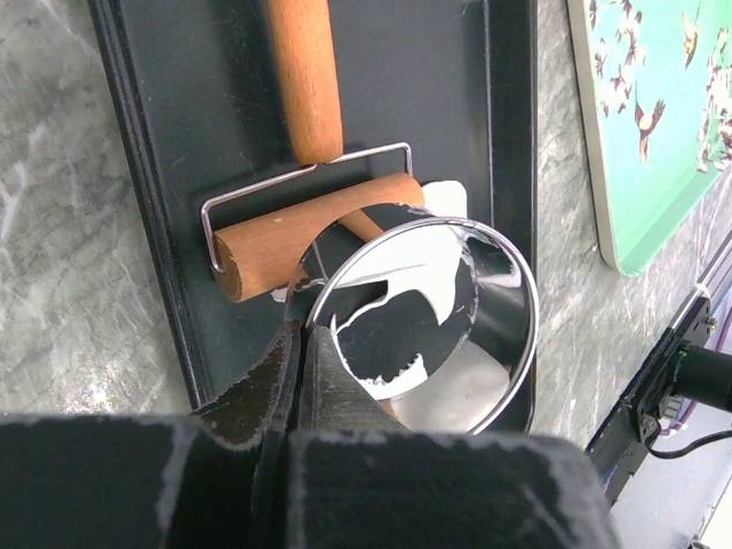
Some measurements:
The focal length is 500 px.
### How far into the scene is the surface at (81,294), counting from the camera?
A: 3.5 inches
B: 7.1 inches
B

### How far back from the lens is the surface at (157,254)?
A: 10.1 inches
B: 6.8 inches
B

### Distance of the surface at (215,38) from the lens?
A: 1.9 inches
B: 7.7 inches
C: 3.8 inches
B

